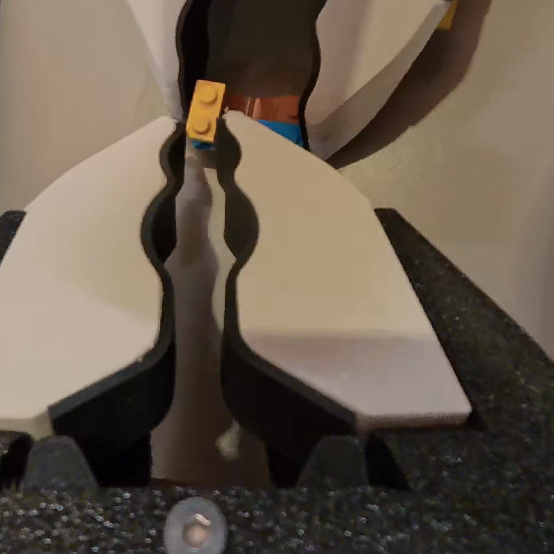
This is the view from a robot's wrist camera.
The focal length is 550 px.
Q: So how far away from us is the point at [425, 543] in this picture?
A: 0.058 meters
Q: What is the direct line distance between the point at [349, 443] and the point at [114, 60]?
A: 0.138 meters
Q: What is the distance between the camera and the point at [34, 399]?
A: 0.066 meters
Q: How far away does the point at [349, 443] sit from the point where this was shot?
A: 0.067 meters
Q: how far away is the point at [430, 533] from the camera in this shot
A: 0.059 meters
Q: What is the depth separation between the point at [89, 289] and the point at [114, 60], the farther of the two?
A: 0.078 meters
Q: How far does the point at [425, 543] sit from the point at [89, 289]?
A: 0.050 meters
